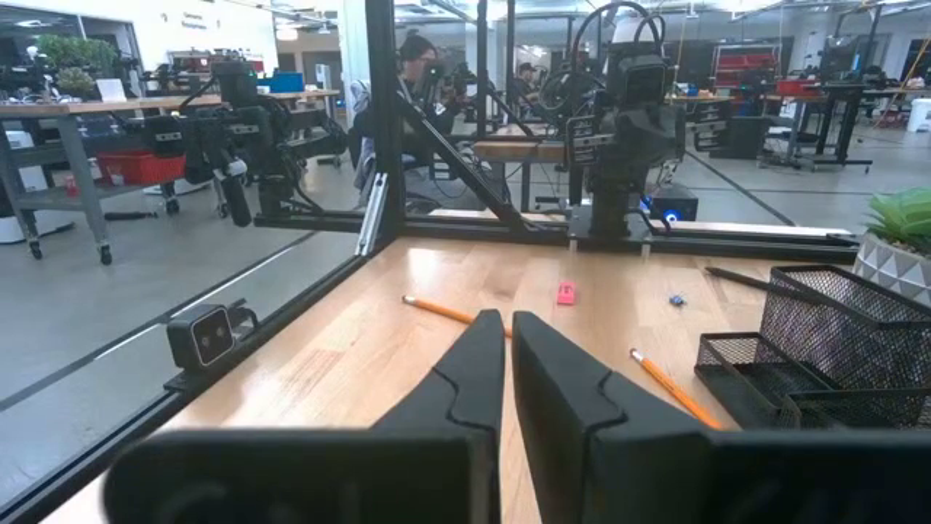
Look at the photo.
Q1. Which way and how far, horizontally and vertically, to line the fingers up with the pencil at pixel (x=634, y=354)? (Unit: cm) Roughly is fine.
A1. Move 15 cm right and 18 cm down to align with the pencil at pixel (x=634, y=354).

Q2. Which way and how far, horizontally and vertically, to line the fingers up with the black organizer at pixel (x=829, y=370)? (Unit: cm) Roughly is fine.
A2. Move 26 cm right and 14 cm down to align with the black organizer at pixel (x=829, y=370).

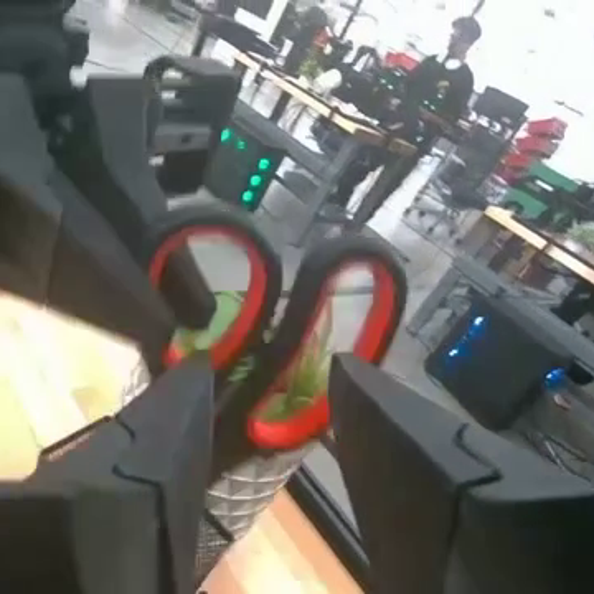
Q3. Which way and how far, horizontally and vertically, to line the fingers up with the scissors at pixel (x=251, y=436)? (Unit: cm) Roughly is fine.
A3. Move 0 cm left and 3 cm down to align with the scissors at pixel (x=251, y=436).

